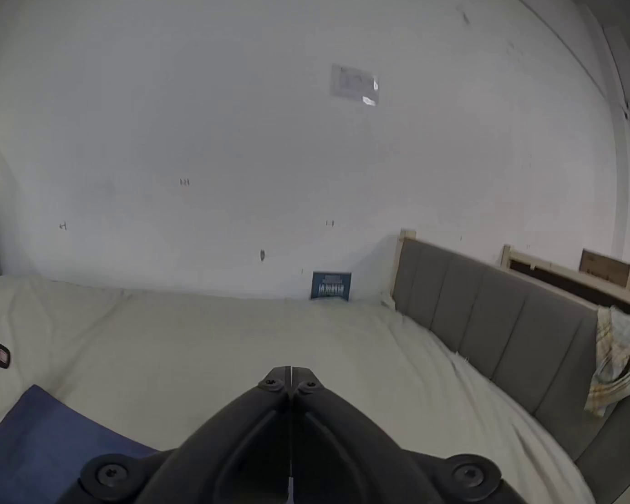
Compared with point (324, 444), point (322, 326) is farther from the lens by 77 centimeters.
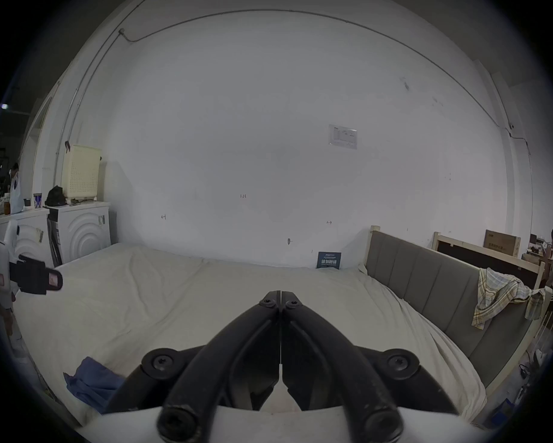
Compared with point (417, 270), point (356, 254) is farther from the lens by 61 centimeters.
